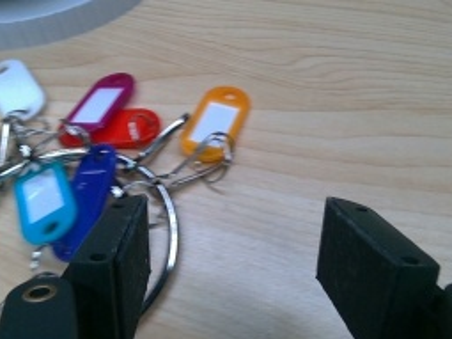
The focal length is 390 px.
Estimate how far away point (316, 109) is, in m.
0.17
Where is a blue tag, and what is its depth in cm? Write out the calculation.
Pixel: (93, 178)
Edge pixels: (66, 259), (104, 144)
Size in pixels = sqrt((104 - 66)^2 + (259 - 144)^2) = 121 px
True size: about 4.8 cm
Depth = focal length * true size / size in pixels = 390 * 4.8 / 121 = 15.5 cm
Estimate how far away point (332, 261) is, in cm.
9.5
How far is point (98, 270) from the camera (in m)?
0.07
